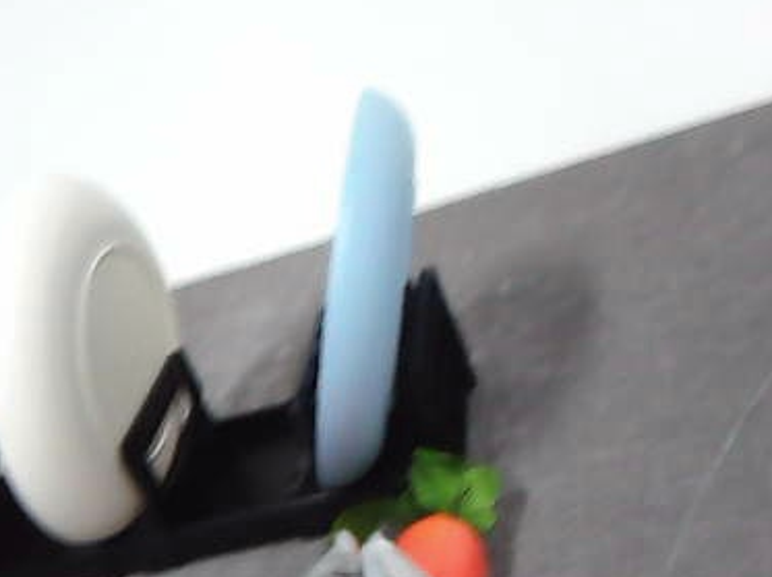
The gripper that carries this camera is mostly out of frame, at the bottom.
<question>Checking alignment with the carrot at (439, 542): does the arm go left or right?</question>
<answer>right</answer>
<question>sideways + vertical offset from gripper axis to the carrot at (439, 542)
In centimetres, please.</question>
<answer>right: 3.3cm, down: 12.7cm</answer>
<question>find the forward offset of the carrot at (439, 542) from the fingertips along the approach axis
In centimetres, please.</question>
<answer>roughly 21.9cm</answer>
